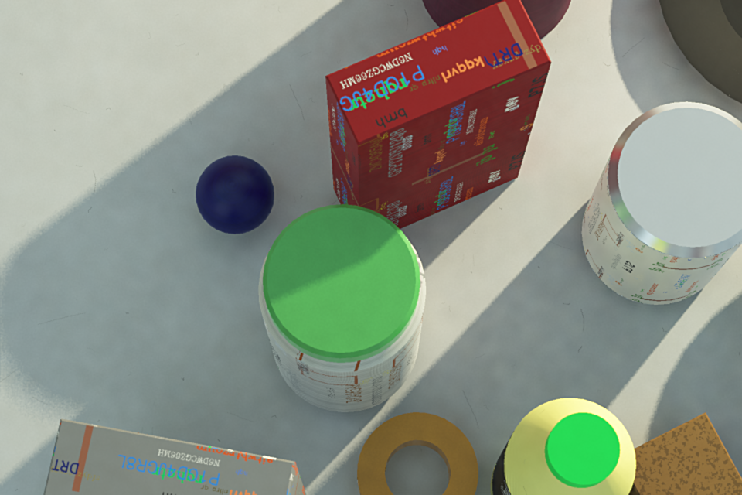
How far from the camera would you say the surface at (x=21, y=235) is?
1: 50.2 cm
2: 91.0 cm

2

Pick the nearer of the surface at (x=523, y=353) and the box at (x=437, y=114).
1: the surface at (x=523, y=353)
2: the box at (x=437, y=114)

2

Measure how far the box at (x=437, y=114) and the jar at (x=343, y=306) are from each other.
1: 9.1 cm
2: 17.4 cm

1

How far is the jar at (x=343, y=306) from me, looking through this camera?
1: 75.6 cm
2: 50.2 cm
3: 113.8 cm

1

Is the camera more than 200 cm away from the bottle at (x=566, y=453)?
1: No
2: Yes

1

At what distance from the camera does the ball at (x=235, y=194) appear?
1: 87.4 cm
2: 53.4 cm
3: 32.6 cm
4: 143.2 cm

1

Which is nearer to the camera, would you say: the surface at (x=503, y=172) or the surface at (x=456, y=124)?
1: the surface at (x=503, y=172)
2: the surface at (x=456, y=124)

2

